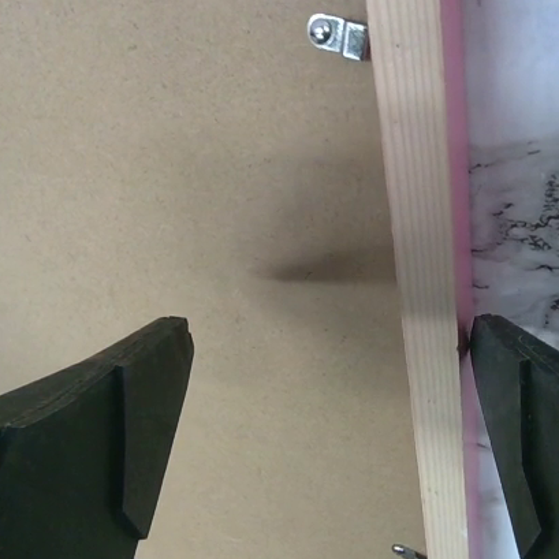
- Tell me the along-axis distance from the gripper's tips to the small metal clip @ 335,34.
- 0.045 m
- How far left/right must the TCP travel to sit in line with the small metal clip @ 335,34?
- right: 0.002 m
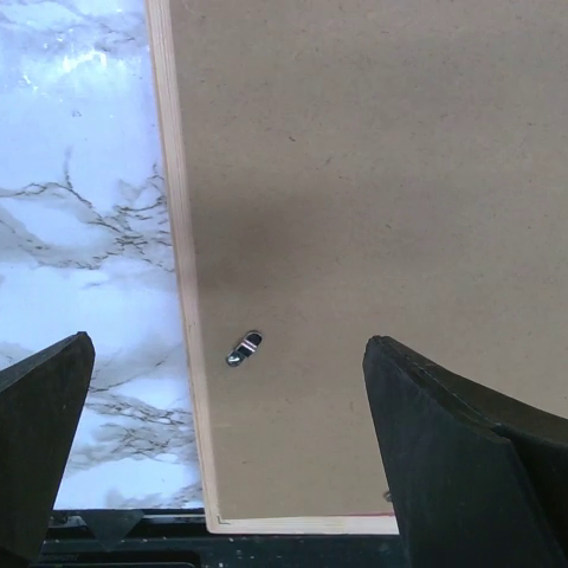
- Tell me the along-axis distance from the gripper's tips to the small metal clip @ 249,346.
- 0.053 m
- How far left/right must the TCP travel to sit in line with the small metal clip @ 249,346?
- right: 0.006 m
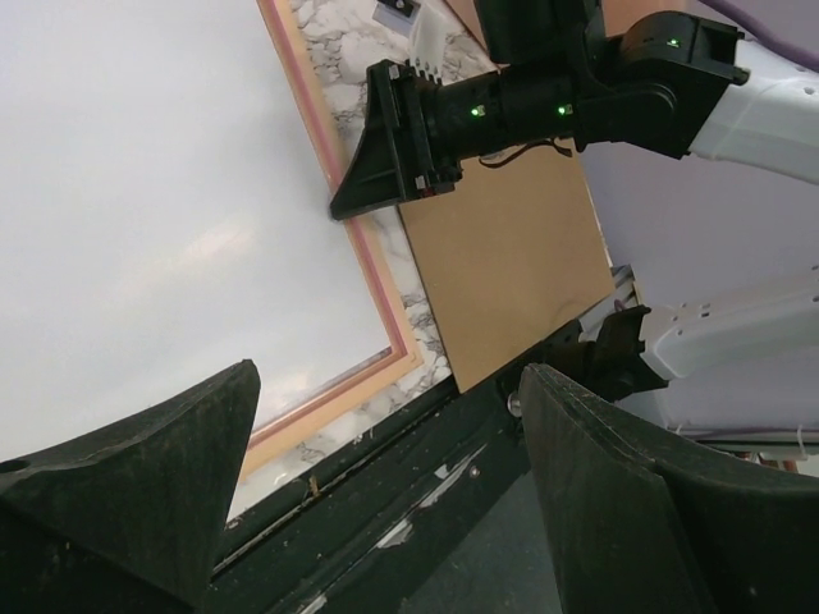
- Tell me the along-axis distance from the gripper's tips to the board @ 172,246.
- 0.177 m
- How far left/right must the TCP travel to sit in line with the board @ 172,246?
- left: 0.161 m
